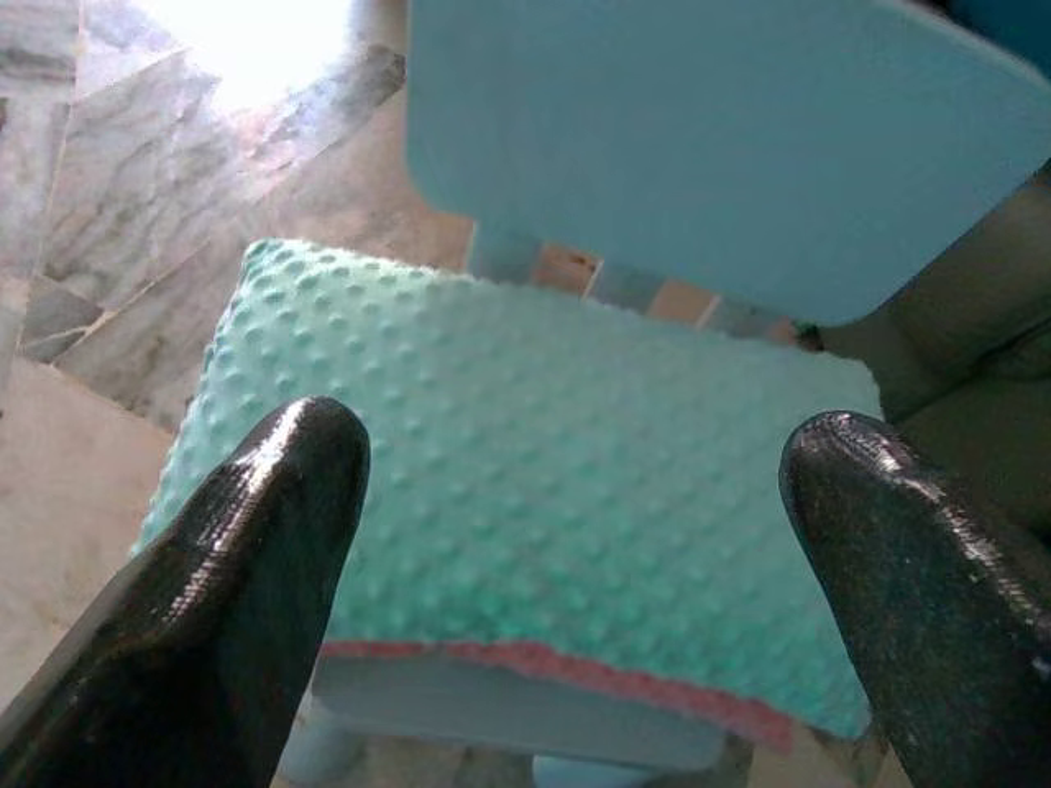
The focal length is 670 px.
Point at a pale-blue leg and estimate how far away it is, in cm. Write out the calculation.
Position in the image: (501, 255)
Edges: (471, 247), (534, 264)
Size in pixels = sqrt((534 - 471)^2 + (264 - 247)^2) = 65 px
Physical size: about 4.5 cm
Depth = focal length * physical size / size in pixels = 670 * 4.5 / 65 = 46.4 cm
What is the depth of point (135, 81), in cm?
106.5
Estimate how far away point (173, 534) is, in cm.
6.6
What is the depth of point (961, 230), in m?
0.411
